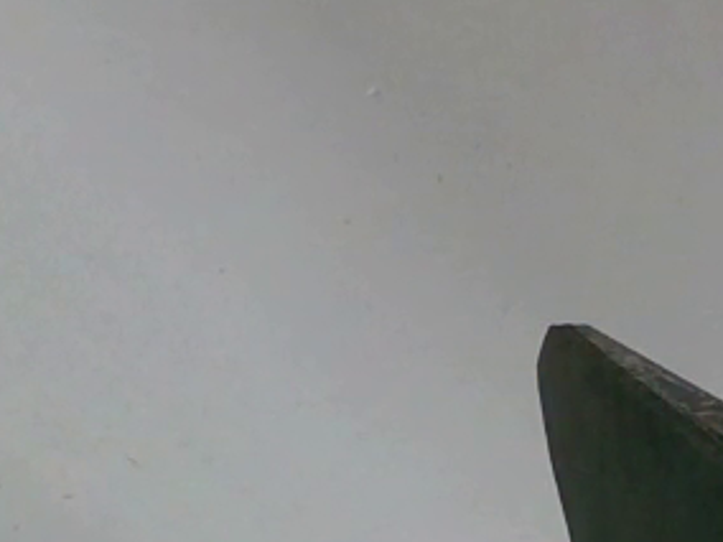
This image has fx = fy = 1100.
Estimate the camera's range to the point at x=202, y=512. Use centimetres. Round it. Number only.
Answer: 30
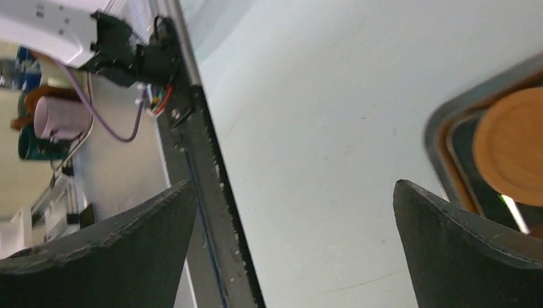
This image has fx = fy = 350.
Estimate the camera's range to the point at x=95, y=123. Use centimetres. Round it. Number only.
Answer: 82
